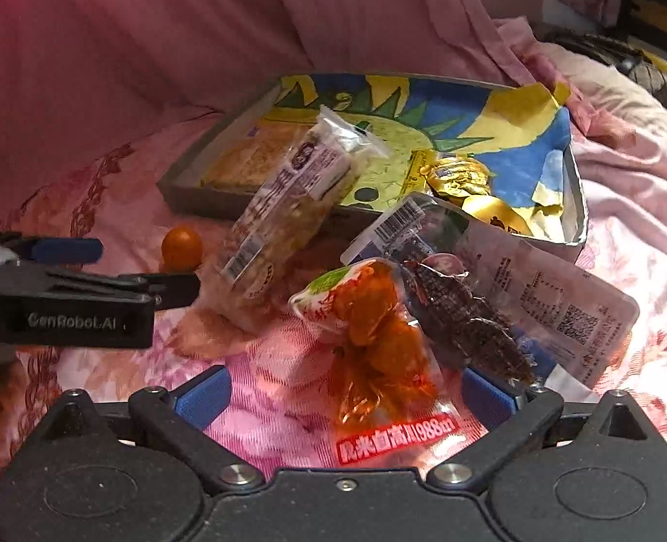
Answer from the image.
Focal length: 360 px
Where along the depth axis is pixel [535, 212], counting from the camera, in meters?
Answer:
0.250 meters
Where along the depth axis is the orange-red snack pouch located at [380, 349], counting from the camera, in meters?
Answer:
0.179 meters
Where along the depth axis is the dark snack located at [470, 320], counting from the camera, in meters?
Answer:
0.176 meters
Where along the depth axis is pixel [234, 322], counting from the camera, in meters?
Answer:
0.229 meters
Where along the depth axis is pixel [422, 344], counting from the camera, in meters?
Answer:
0.173 meters
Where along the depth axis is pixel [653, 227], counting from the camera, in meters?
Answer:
0.225 meters
